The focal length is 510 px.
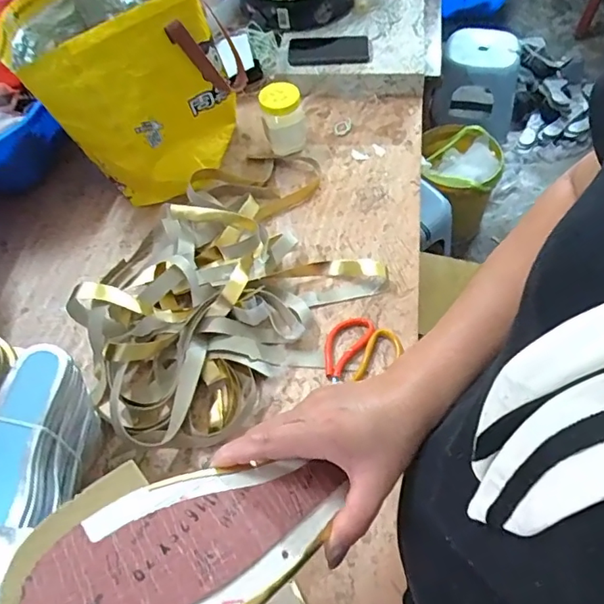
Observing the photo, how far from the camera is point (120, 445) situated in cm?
67.6

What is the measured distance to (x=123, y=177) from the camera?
34.76 inches

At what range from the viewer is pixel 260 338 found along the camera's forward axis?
0.75m

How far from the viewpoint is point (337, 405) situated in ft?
1.12

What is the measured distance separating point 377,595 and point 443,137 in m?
1.35

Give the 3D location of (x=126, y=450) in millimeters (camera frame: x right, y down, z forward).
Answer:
(-227, 192, 677)

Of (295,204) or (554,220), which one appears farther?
(295,204)

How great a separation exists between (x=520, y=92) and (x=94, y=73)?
1.67 metres

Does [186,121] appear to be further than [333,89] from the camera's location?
No

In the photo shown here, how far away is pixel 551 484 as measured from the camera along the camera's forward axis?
6.58 inches

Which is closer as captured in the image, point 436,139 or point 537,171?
point 436,139

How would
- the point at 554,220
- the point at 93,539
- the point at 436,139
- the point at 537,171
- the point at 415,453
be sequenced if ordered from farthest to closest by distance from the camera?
the point at 537,171 > the point at 436,139 > the point at 554,220 > the point at 415,453 > the point at 93,539

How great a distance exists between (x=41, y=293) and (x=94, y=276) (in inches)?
3.41

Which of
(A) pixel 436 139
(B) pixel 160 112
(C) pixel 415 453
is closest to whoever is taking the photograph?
(C) pixel 415 453

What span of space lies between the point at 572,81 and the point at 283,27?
56.86 inches

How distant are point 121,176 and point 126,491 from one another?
698 millimetres

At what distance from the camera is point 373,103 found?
1.02 meters

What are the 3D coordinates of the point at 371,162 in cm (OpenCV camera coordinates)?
(12.8, -25.9, 93.3)

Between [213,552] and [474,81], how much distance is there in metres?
1.93

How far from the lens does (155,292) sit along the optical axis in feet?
2.43

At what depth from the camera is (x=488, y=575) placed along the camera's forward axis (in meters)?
0.23

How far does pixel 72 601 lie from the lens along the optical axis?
0.25m

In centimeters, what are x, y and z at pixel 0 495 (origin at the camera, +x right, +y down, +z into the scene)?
(-29.5, 19.0, 52.0)
